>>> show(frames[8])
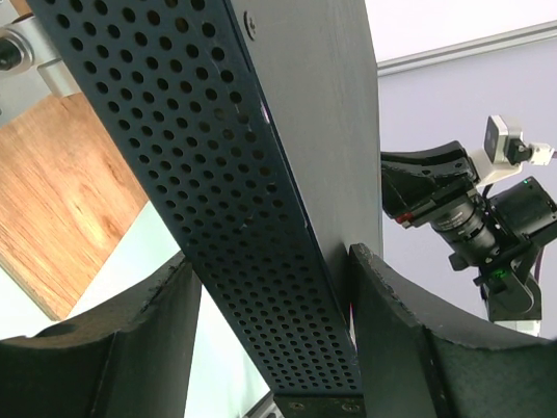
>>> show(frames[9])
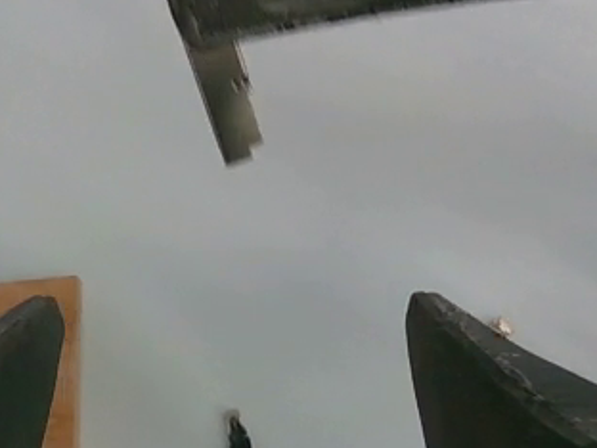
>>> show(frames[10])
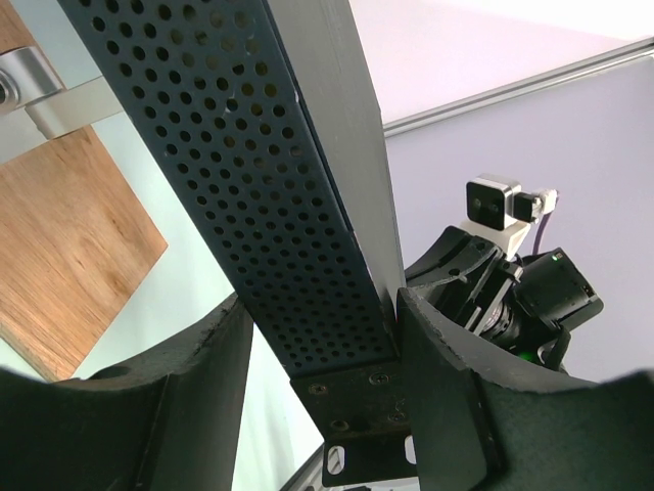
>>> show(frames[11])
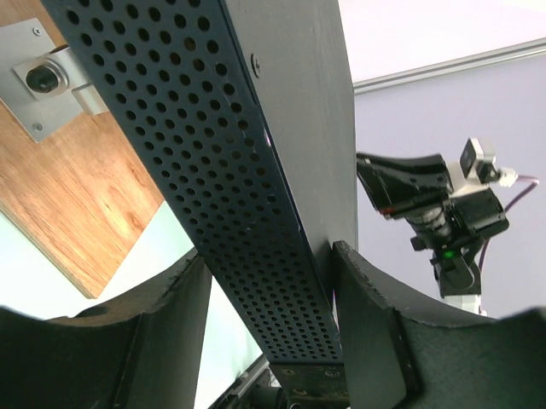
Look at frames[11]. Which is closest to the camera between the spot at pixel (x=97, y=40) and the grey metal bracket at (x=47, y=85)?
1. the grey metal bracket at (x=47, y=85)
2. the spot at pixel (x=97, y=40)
2
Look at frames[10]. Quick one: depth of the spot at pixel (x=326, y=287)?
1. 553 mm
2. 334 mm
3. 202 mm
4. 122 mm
4
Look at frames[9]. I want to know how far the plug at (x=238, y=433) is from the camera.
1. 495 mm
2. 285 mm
1
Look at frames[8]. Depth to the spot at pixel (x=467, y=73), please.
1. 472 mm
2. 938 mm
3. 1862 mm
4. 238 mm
2
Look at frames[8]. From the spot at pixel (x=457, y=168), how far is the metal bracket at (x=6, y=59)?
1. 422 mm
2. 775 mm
1
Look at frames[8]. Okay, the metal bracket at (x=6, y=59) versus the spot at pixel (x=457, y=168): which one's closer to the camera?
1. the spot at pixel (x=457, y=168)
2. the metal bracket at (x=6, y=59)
2
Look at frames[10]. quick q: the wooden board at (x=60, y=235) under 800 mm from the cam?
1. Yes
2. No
1
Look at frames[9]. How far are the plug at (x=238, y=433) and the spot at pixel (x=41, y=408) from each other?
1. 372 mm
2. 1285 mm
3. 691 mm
1
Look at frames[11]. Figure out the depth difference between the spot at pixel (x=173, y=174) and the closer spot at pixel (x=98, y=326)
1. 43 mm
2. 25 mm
1
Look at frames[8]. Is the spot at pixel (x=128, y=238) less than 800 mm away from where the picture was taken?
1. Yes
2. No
1
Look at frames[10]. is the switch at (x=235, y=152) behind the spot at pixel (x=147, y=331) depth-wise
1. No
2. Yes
1
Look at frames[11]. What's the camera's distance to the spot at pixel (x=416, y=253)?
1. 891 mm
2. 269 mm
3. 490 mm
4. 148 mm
1
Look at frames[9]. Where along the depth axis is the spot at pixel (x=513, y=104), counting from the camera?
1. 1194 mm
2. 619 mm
2
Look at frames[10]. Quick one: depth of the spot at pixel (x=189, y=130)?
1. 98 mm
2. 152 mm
1
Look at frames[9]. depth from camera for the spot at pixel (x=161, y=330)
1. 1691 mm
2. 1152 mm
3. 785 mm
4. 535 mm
4
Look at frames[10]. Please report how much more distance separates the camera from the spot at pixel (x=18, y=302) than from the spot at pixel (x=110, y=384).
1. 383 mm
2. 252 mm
2
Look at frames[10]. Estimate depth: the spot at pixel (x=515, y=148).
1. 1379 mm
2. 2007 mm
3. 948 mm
3
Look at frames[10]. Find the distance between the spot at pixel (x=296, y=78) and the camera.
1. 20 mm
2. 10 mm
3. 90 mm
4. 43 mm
3
